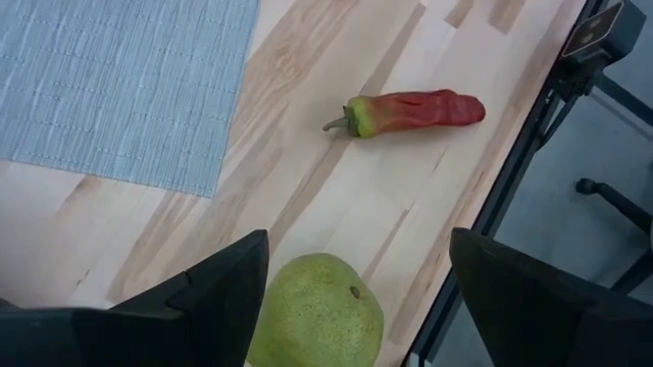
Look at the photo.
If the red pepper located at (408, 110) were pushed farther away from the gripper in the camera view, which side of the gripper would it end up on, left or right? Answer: Right
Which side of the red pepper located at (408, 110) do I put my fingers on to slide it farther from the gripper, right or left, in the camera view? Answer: Left
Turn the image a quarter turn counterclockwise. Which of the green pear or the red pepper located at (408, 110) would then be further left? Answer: The red pepper
